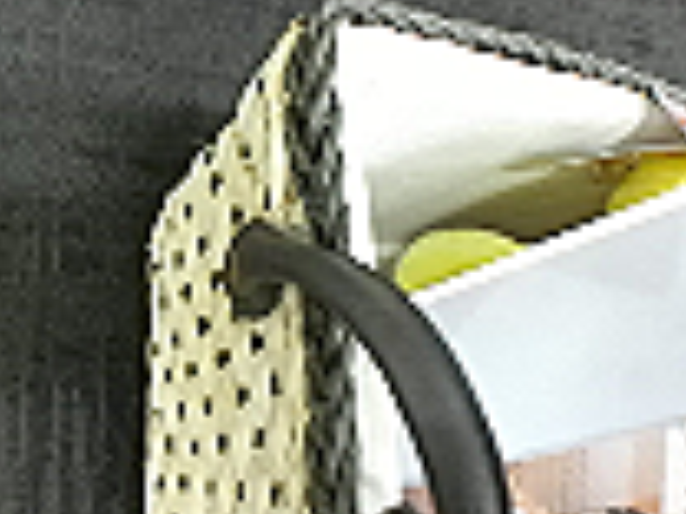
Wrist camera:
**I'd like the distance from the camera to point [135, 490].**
about 32.3 cm

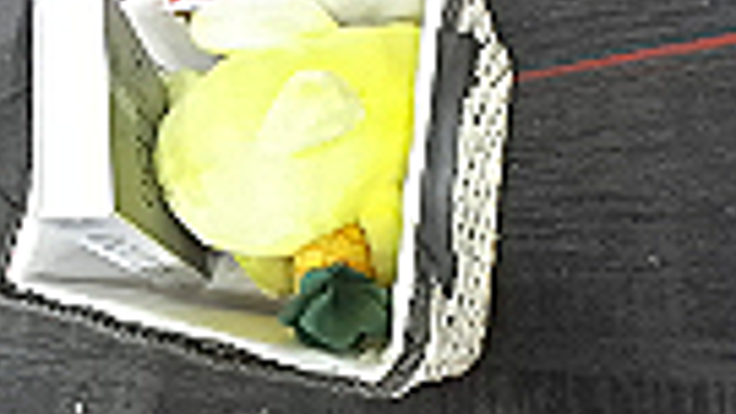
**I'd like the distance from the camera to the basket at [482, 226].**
about 36.4 cm

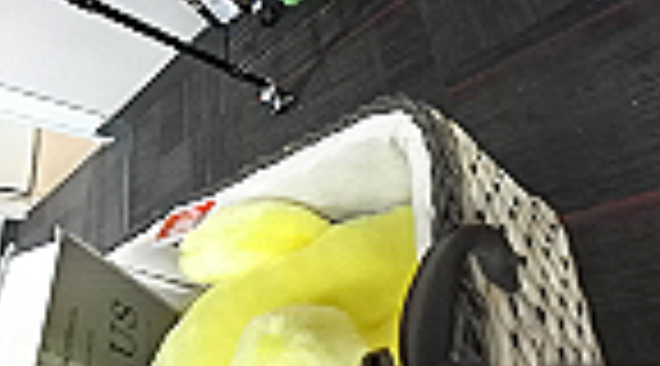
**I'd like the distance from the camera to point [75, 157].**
about 235.0 cm

